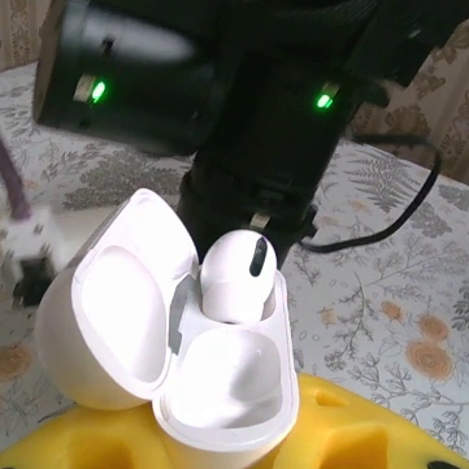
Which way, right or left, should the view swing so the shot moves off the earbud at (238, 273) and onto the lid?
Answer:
Left
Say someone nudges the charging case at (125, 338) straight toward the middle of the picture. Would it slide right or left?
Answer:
Right
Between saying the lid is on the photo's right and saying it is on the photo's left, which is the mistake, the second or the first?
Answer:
The first
